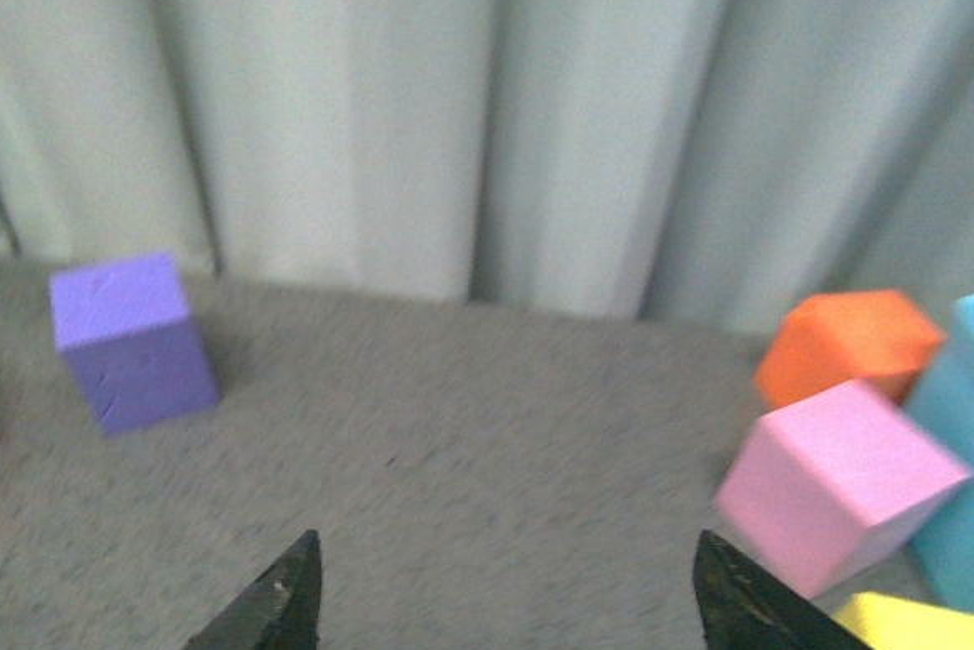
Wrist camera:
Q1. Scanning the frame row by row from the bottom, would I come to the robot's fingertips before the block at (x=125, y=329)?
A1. yes

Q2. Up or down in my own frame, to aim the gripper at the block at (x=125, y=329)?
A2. down

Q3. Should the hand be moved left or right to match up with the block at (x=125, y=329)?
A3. left

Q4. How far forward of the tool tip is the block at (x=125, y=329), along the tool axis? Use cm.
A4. about 20.3 cm

